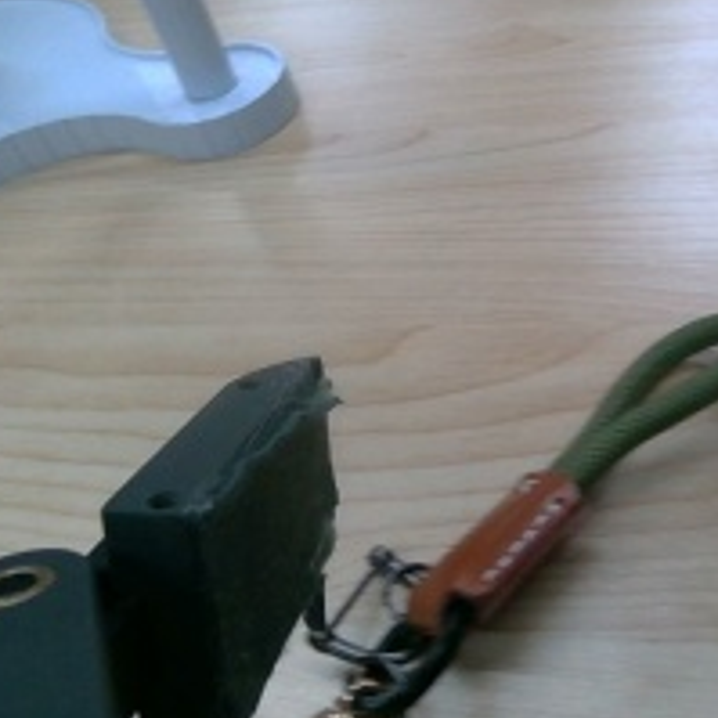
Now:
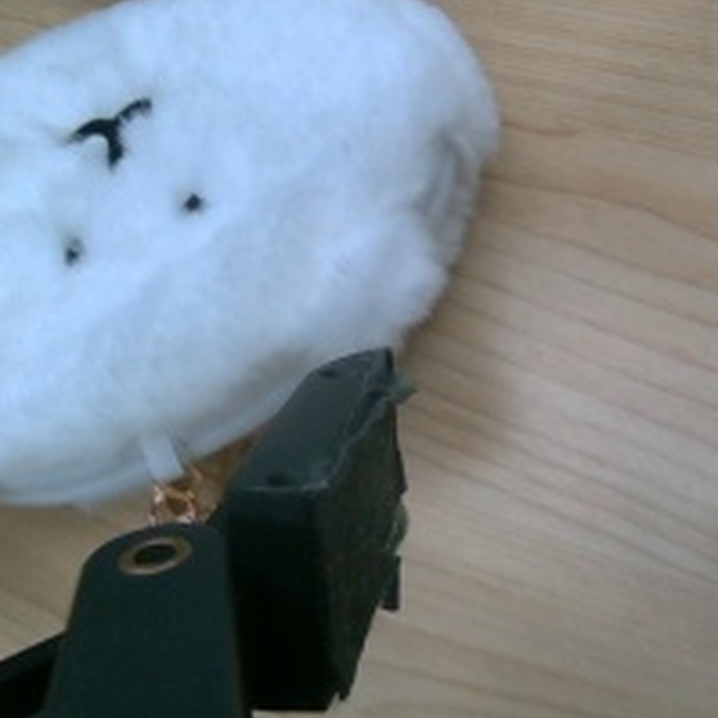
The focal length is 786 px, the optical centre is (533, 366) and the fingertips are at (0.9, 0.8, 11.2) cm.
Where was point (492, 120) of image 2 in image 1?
out of view
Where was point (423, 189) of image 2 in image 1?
out of view
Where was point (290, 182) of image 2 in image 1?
out of view
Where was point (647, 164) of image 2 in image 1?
[45, 337]
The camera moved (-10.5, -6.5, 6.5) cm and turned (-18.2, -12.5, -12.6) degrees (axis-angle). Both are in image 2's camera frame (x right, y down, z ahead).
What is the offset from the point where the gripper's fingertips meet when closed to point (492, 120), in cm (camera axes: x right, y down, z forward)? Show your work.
In image 1: out of view, so can't triangulate
Estimated depth ≈ 16.2 cm
Right of the camera = (x − centre x) × depth ÷ focal length = (492 − 533) × 16.2 ÷ 786 = -0.8 cm
Down from the camera = (y − centre y) × depth ÷ focal length = (120 − 366) × 16.2 ÷ 786 = -5.1 cm
From the fingertips = (right, down, depth) − fingertips = (-0.8, -5.1, 16.2) − (0.9, 0.8, 11.2) = (-1.7, -5.9, 5.0) cm
Between the fingers? no
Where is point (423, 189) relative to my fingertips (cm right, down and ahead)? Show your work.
In image 1: out of view, so can't triangulate
Estimated depth ≈ 14.3 cm
Right of the camera = (x − centre x) × depth ÷ focal length = (423 − 533) × 14.3 ÷ 786 = -2.0 cm
Down from the camera = (y − centre y) × depth ÷ focal length = (189 − 366) × 14.3 ÷ 786 = -3.2 cm
From the fingertips = (right, down, depth) − fingertips = (-2.0, -3.2, 14.3) − (0.9, 0.8, 11.2) = (-2.9, -4.0, 3.1) cm
Between the fingers? no
